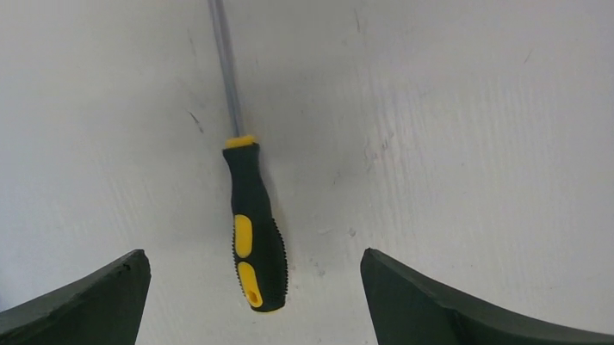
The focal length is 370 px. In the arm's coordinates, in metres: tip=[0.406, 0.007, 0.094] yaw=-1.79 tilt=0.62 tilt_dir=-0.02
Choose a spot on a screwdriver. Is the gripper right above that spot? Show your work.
Screwdriver: pixel (260, 258)
Where the gripper would land: (273, 210)
Error right in the image ≈ -0.006 m
Error up in the image ≈ -0.024 m
Image right, in the arm's axes = (cos(yaw), sin(yaw)) = (cos(-1.79), sin(-1.79)) = (-0.217, -0.976)
Image up, in the arm's axes = (-sin(yaw), cos(yaw)) = (0.976, -0.217)
Move = error right · image right + error up · image up = -0.006 · (-0.217, -0.976) + (-0.024) · (0.976, -0.217) = (-0.022, 0.011) m
New position = tip + move = (0.406, 0.007) + (-0.022, 0.011) = (0.384, 0.018) m
Length of the move = √((-0.022)² + 0.011²) = 0.025 m
Lined up (within 0.02 m)? 0.025 ≥ 0.02, so no
